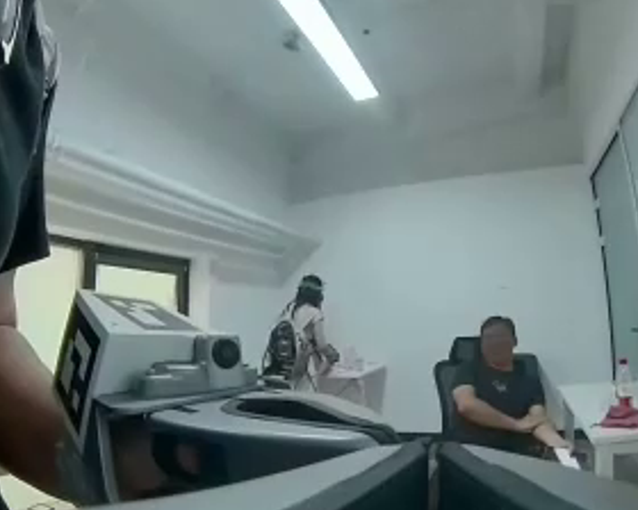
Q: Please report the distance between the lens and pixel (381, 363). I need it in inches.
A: 127.5 in
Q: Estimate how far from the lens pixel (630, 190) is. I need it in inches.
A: 60.7 in
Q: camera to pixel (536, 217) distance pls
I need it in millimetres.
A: 2664 mm
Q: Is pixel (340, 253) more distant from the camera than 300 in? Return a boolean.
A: false
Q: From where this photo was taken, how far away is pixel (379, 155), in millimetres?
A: 3622 mm
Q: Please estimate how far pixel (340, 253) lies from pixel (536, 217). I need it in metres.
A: 2.012 m
